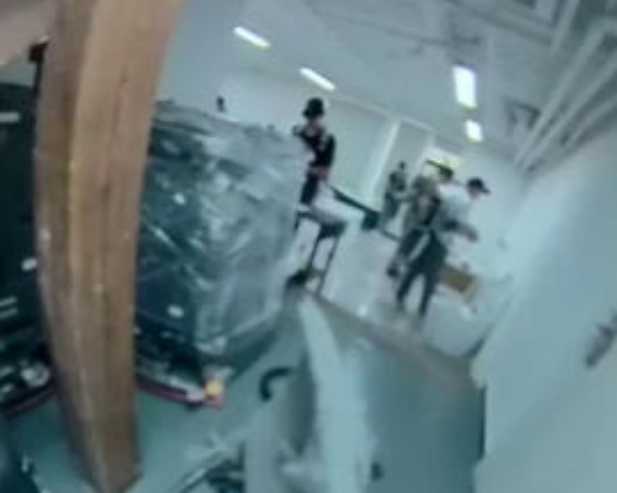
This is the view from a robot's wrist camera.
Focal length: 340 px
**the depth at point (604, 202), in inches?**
67.1 inches

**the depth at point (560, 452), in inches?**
30.2 inches

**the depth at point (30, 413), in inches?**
40.3 inches

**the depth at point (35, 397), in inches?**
41.2 inches

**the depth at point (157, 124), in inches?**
43.4 inches

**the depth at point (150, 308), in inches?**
50.5 inches

